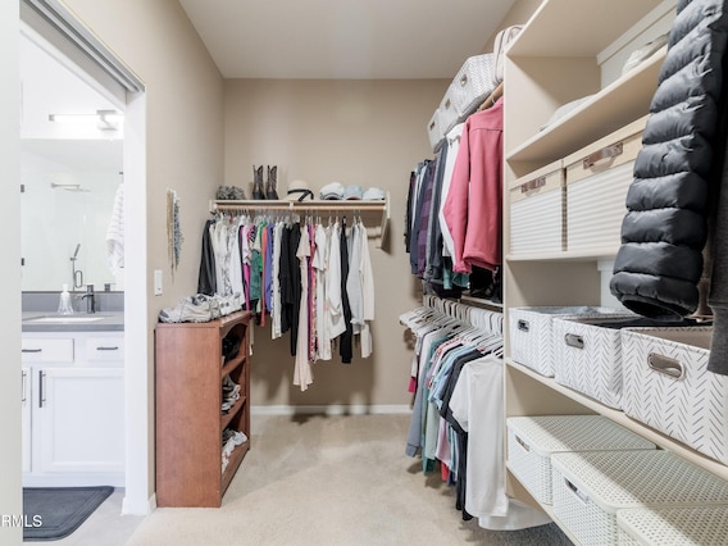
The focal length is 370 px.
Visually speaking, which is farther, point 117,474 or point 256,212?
point 256,212

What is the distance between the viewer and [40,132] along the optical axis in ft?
8.58

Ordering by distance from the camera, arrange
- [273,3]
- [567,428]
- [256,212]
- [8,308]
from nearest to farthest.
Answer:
[8,308] < [567,428] < [273,3] < [256,212]

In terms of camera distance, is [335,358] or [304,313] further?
[335,358]

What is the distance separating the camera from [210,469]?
189cm

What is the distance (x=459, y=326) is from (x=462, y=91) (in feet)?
4.18

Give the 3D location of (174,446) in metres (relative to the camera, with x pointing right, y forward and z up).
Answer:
(-0.97, 1.88, -0.89)

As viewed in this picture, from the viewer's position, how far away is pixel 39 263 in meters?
2.69

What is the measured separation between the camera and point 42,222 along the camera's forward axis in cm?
270

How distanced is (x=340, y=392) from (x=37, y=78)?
120 inches

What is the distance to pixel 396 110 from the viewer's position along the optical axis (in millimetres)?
3181

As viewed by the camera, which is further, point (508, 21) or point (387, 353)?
point (387, 353)

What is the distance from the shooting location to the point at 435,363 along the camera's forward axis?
1839 millimetres

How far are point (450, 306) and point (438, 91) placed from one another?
1977mm

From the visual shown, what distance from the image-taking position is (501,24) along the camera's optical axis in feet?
8.02

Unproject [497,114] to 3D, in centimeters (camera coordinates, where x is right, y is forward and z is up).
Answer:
(57, 158, 68)

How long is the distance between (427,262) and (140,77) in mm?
1672

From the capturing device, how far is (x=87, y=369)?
6.47 ft

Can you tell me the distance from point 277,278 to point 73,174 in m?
1.77

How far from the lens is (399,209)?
10.5 feet

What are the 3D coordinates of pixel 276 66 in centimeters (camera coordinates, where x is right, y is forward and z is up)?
(-71, 295, 167)

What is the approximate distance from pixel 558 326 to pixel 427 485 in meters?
1.47

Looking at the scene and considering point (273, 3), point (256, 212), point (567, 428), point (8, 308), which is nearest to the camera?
point (8, 308)
